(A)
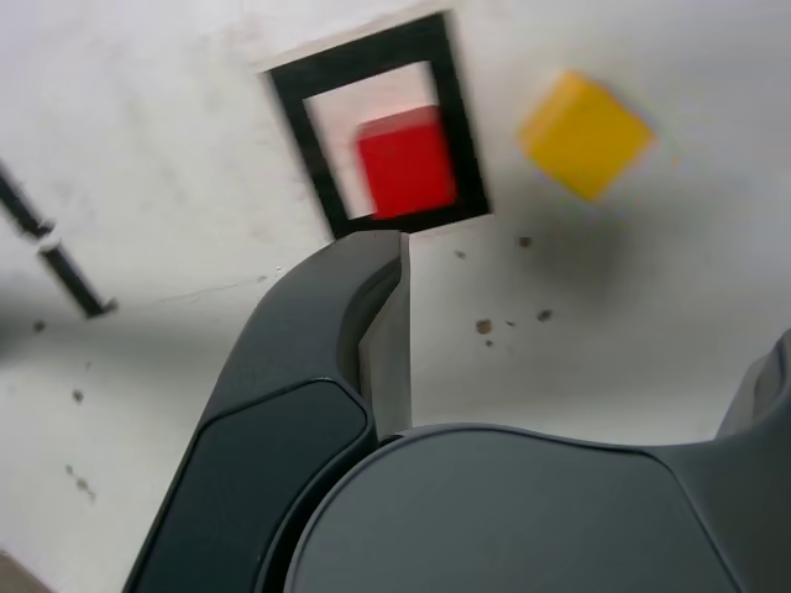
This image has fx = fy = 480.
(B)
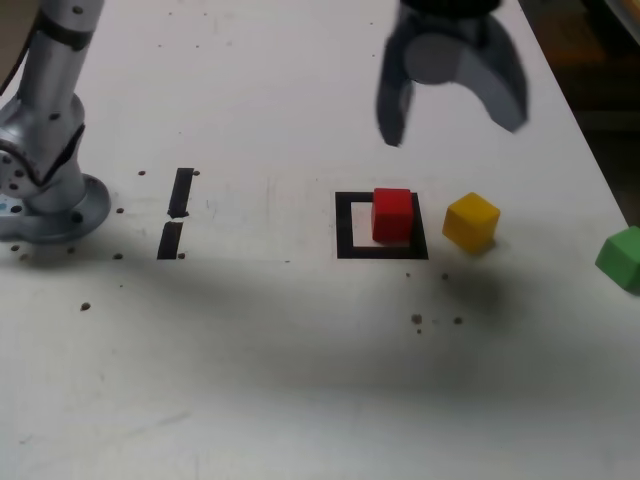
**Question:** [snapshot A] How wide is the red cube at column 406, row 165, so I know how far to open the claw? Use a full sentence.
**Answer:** From the image, the width of the red cube at column 406, row 165 is estimated at 1.6 in.

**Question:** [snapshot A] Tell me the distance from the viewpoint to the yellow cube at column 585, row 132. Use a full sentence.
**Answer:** The camera sees the yellow cube at column 585, row 132 at a depth of 9.2 in.

